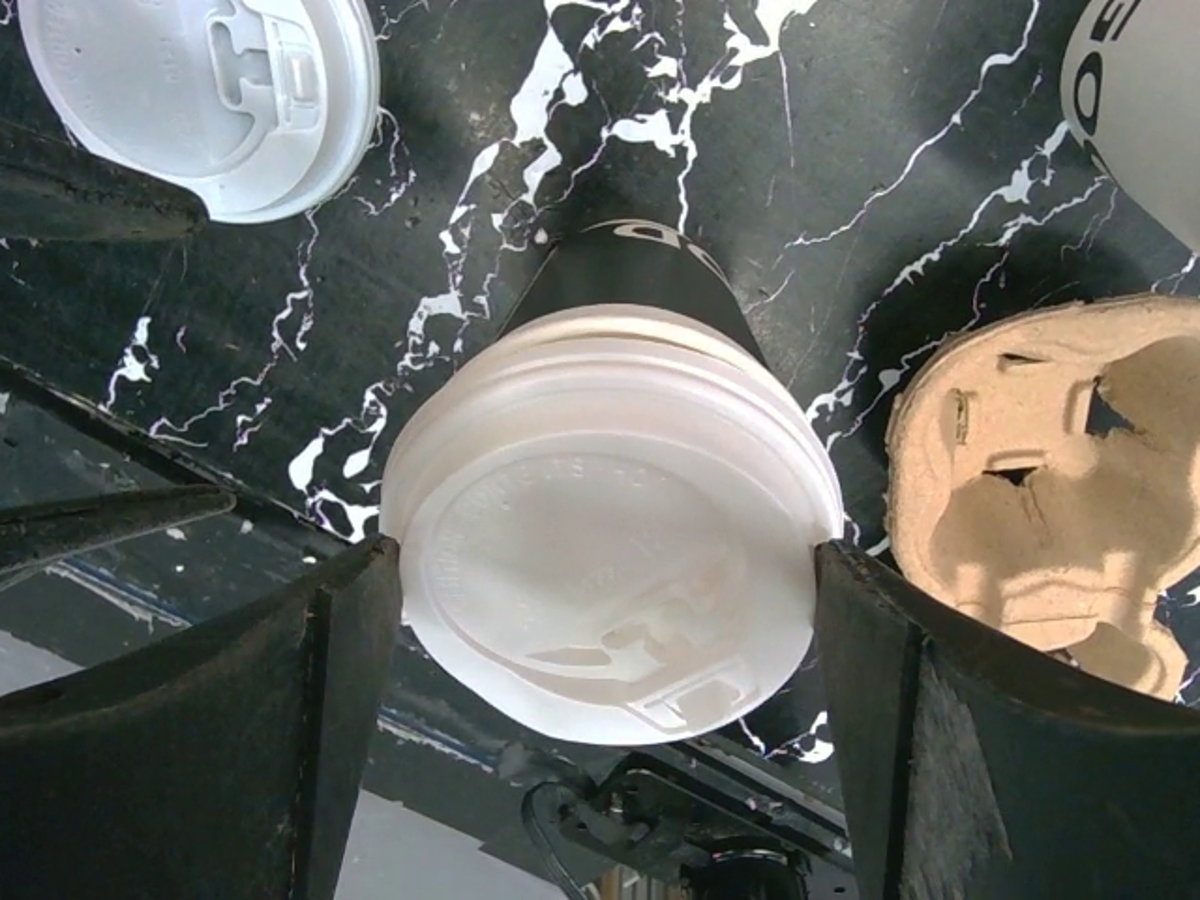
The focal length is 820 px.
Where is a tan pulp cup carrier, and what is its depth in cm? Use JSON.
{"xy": [1052, 516], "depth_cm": 27.3}
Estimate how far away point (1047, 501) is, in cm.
27.7
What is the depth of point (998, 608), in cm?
26.7
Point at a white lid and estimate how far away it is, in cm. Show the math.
Pixel: (212, 92)
Edge pixels: (59, 111), (375, 111)
Span in pixels = 375 - 59 = 316 px
True span: about 8.2 cm
Depth = focal length * true span / span in pixels = 820 * 8.2 / 316 = 21.3 cm
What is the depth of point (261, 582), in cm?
33.1
